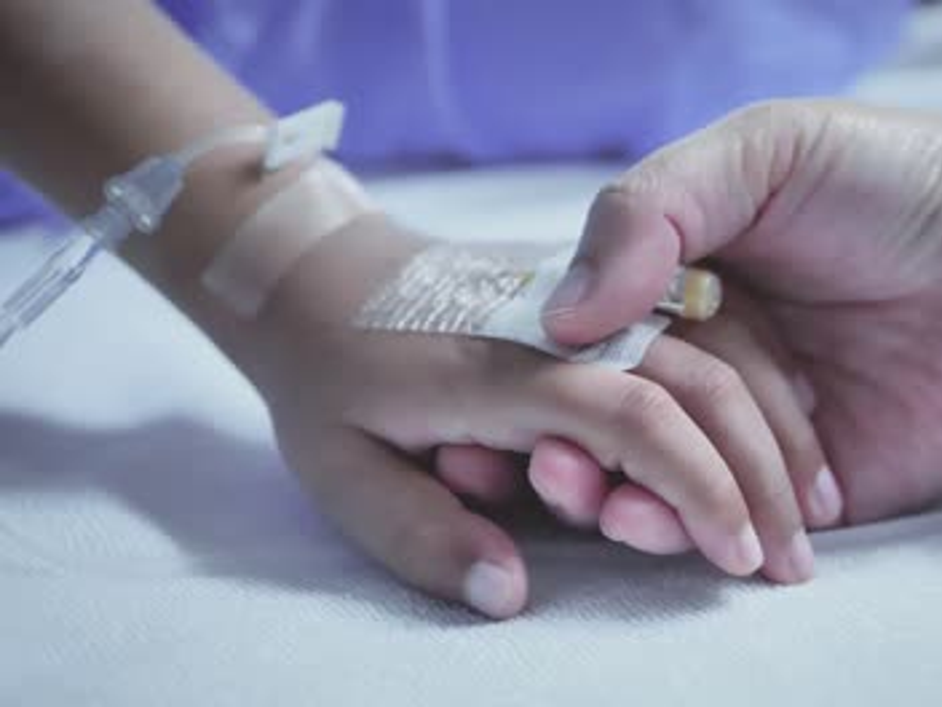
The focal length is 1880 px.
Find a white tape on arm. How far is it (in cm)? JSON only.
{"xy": [282, 234], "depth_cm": 41.7}
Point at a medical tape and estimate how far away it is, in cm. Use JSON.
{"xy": [493, 301], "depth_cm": 39.2}
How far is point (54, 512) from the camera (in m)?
0.383
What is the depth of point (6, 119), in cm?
43.6
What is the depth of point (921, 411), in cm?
41.3
